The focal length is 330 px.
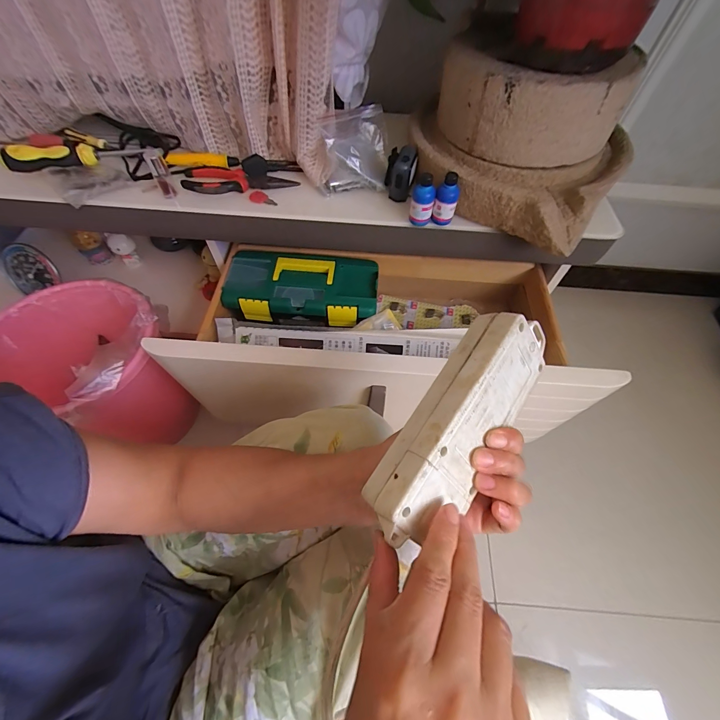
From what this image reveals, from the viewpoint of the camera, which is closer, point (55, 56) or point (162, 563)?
point (162, 563)

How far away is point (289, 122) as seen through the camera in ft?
1.458

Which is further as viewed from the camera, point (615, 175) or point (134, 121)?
point (134, 121)

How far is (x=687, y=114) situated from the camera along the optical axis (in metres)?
0.618

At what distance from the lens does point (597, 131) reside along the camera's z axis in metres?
0.377

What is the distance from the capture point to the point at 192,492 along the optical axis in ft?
0.940

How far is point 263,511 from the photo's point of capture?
0.905 feet

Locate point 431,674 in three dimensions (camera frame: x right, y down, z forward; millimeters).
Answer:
(29, 125, 131)

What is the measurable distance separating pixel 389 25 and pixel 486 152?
0.761ft

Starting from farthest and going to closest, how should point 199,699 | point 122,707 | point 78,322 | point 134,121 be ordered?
point 78,322, point 134,121, point 199,699, point 122,707

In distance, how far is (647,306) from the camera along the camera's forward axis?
1002 millimetres

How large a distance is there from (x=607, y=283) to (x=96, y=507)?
1211 millimetres

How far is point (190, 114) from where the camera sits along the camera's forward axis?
449 mm

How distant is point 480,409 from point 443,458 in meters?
0.042

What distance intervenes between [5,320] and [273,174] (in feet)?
1.600

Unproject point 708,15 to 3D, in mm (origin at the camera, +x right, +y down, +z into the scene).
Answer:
(548, -541, 516)

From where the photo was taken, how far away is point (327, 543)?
307 millimetres

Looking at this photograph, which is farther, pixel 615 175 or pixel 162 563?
pixel 615 175

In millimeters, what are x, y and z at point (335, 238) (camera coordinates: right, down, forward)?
(-35, -174, 471)

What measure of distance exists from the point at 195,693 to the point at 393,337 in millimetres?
446

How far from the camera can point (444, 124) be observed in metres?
0.422

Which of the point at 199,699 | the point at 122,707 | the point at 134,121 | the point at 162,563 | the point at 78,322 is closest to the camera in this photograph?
the point at 122,707

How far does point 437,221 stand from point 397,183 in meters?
0.076
